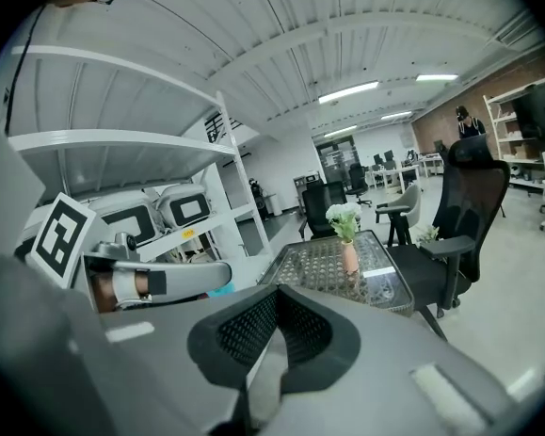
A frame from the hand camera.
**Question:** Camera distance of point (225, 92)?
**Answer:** 1.86 m

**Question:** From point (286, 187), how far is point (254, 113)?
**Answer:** 2.49 m

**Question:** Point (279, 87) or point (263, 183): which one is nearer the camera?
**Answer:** point (279, 87)

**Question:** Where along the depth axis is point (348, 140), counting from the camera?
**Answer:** 4.71 m

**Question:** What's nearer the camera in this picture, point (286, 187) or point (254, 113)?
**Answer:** point (254, 113)

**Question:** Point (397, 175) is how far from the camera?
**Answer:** 3.04 m

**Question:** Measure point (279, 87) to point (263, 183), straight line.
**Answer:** 3.00 m

